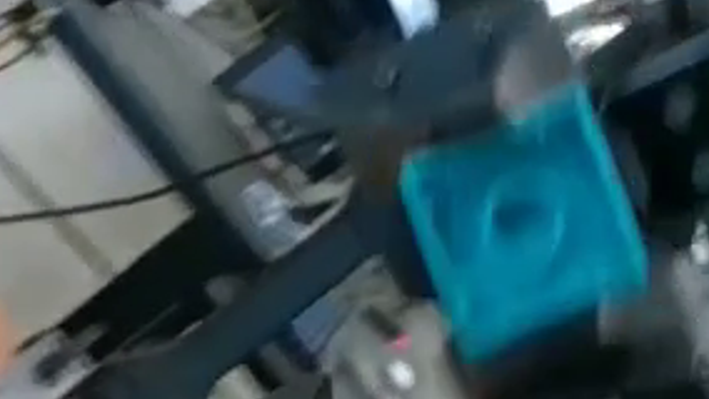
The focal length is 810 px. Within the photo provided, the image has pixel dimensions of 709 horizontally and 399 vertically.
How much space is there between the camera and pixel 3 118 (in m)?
3.04

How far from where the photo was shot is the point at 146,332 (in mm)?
1026

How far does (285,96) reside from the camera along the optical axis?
3.352 feet

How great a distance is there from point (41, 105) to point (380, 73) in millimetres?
3353

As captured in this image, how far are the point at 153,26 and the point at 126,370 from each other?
0.76 meters

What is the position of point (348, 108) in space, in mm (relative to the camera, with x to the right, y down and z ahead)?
(0, -20, 181)

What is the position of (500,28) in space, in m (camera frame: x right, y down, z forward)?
(0.033, -0.038, 0.180)

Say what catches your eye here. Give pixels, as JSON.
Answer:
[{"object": "teal block", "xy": [523, 223]}]

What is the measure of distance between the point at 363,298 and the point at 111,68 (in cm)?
64.4

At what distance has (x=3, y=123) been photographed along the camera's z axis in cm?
303.1

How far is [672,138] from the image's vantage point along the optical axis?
205mm

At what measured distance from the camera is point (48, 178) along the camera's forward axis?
297.9cm

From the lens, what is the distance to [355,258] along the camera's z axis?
61.5cm

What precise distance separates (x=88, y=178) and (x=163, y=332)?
2296 mm

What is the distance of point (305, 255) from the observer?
0.61 m
